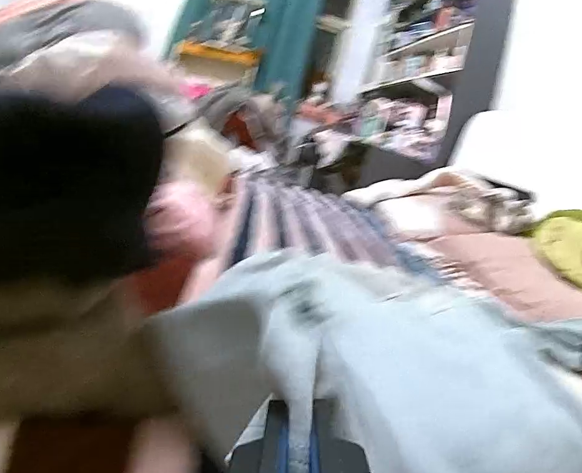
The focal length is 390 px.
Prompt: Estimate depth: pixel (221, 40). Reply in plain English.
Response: The depth at pixel (221, 40) is 106.3 inches.

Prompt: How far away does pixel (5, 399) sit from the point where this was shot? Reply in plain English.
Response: Looking through the camera, pixel (5, 399) is about 6.0 inches away.

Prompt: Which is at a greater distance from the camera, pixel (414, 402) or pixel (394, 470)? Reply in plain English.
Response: When pixel (414, 402) and pixel (394, 470) are compared by camera distance, the farther is pixel (414, 402).

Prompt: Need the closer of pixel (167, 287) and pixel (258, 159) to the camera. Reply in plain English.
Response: Looking at pixel (167, 287) and pixel (258, 159), what sits nearer the lens is pixel (167, 287).

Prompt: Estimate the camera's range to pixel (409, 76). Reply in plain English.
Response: Pixel (409, 76) is at a depth of 88.9 inches.

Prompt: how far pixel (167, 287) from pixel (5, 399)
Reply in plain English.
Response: As the crow flies, pixel (167, 287) to pixel (5, 399) is 8.6 inches.

